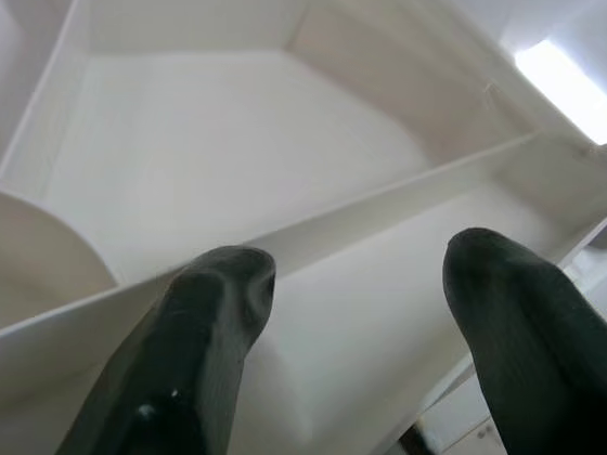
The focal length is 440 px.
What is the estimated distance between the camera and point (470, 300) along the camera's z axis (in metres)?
0.087

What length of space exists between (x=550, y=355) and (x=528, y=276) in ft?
0.045

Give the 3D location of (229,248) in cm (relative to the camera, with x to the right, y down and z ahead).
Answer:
(-1.6, 0.5, 9.6)

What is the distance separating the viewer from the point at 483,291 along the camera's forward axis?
0.264ft

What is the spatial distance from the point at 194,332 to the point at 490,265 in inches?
2.05

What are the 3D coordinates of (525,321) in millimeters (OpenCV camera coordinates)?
(34, 14, 67)

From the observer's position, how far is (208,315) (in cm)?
6.5

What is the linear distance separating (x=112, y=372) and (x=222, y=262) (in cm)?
3.0

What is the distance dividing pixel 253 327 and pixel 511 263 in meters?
0.049

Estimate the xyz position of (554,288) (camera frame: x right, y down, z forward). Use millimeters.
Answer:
(39, 9, 67)

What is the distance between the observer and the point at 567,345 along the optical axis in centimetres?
5.9

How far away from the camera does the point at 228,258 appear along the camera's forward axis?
0.289ft

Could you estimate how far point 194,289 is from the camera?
71 millimetres

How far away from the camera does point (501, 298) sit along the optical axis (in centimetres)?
7.3

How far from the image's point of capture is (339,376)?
128 millimetres

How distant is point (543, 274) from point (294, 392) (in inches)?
2.96

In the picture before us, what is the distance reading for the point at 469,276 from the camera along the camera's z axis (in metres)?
0.087
